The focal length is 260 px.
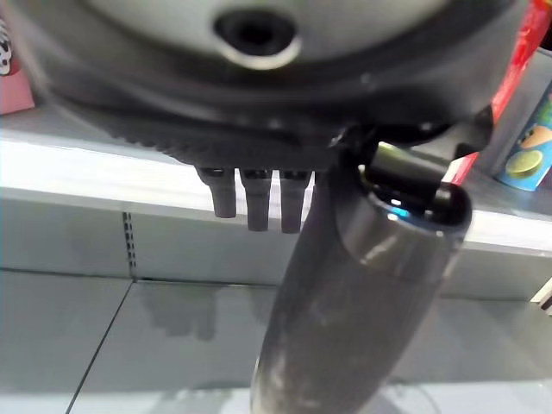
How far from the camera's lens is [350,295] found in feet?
0.251

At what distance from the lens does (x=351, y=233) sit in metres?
0.070

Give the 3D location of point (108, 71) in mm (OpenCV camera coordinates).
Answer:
(-33, -27, 48)

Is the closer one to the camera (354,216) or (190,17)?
(190,17)

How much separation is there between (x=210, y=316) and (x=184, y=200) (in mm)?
390

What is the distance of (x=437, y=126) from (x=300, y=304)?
6.5 centimetres

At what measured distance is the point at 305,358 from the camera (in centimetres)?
9.2

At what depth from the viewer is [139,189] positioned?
173 millimetres

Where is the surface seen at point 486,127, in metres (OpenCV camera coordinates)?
(0.048, -0.022, 0.064)

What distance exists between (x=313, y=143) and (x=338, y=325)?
56mm

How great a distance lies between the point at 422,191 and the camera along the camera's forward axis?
0.068m

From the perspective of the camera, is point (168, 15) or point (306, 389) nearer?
point (168, 15)

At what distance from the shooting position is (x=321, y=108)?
5.5 centimetres

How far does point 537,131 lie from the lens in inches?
13.42

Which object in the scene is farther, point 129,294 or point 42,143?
point 129,294

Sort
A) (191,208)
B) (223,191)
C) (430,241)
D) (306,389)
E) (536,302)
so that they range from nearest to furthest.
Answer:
1. (430,241)
2. (306,389)
3. (223,191)
4. (191,208)
5. (536,302)

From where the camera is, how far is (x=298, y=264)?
0.091 meters

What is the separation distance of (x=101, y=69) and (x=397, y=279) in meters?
0.080

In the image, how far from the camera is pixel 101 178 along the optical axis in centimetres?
17.0

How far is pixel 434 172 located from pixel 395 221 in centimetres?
1.6

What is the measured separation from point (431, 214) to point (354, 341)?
0.046 m

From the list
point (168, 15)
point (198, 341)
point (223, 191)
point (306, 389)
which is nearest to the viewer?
point (168, 15)

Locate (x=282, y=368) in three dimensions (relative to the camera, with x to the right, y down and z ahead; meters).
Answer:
(-0.002, 0.058, 0.100)
